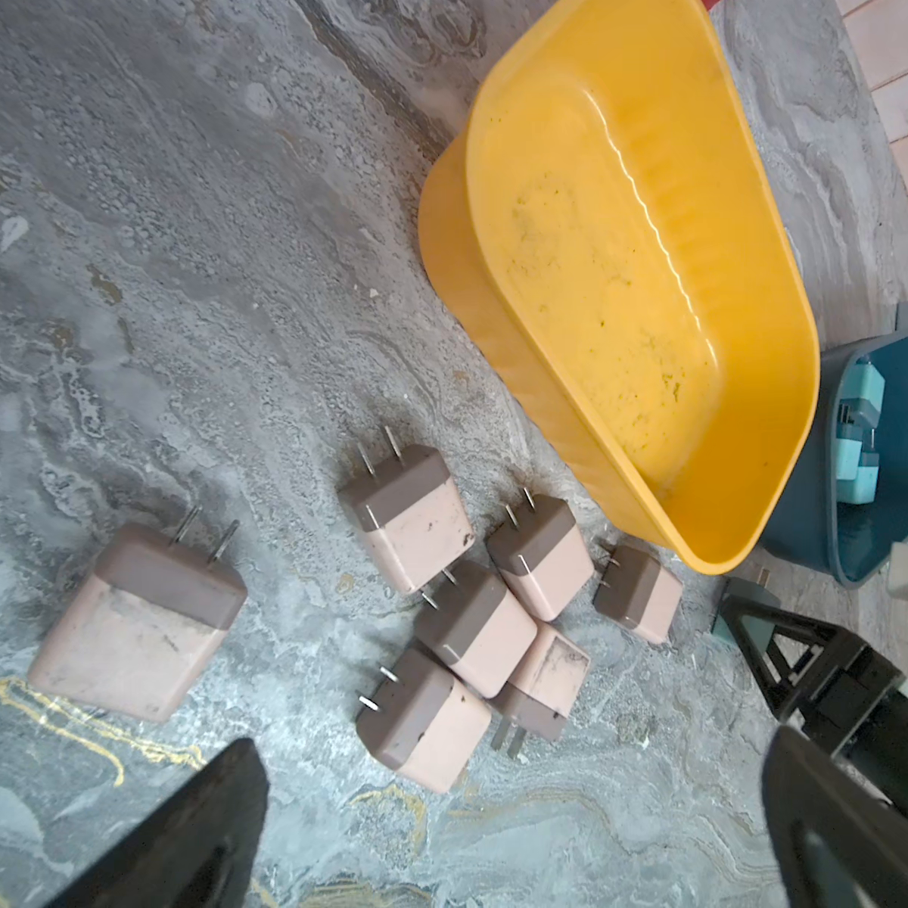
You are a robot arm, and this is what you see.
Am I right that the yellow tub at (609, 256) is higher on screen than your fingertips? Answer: yes
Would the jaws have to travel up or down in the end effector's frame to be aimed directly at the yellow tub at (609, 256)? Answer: up
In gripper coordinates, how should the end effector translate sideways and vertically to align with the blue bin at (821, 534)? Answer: right by 21.0 cm, down by 10.8 cm
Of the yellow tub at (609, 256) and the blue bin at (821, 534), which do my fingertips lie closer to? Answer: the yellow tub
